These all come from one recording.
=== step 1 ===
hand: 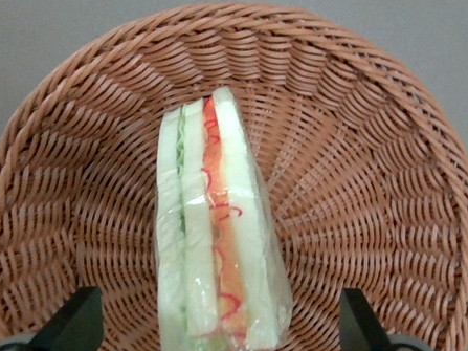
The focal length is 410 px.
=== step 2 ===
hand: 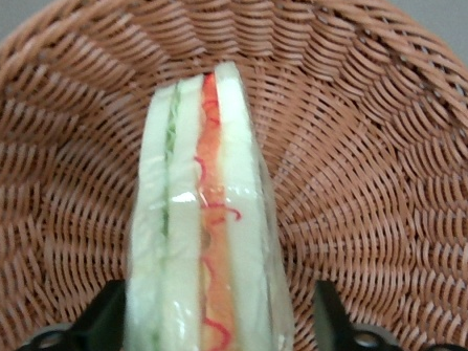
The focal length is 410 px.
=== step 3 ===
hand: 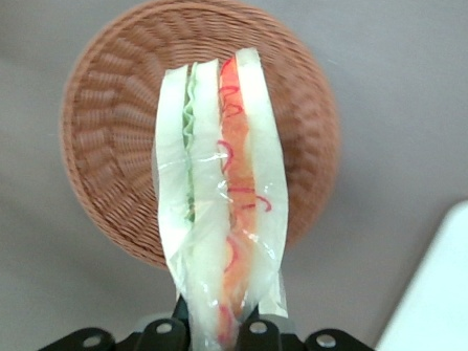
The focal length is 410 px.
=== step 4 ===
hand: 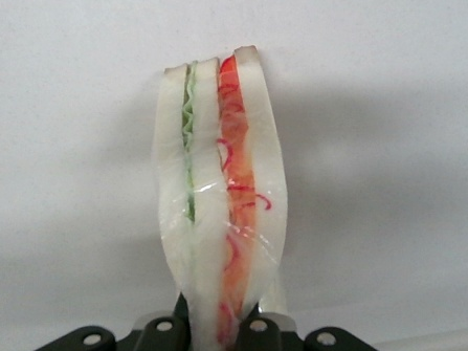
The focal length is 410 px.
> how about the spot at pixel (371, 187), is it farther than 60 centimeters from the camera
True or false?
false
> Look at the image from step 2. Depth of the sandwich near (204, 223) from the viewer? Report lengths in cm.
14.8
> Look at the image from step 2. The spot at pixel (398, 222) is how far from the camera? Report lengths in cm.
23.1
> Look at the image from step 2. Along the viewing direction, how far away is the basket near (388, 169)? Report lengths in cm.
22.7
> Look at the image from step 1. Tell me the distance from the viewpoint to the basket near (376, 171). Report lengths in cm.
26.8
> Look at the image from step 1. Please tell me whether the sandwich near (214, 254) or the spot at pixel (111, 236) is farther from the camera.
spot at pixel (111, 236)
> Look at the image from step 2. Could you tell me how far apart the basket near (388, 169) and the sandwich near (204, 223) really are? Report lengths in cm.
12.8
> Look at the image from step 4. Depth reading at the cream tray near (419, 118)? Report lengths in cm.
21.7
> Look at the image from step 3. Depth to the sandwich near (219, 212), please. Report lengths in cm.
13.9
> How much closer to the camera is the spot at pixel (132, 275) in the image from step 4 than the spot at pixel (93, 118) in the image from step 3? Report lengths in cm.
21.8
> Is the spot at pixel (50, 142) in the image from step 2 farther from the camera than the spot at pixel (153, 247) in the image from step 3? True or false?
false
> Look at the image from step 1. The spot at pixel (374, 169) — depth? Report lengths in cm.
26.8
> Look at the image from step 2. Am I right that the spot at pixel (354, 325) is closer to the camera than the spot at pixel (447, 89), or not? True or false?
true
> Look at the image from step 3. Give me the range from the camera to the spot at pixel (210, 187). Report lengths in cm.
14.4
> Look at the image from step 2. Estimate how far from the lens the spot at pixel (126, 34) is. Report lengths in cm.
19.5
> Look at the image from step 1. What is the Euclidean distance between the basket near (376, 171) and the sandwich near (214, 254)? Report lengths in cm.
14.3
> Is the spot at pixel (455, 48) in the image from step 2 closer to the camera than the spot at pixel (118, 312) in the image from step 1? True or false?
true
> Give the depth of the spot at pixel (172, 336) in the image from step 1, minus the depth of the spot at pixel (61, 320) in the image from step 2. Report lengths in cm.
-8.4
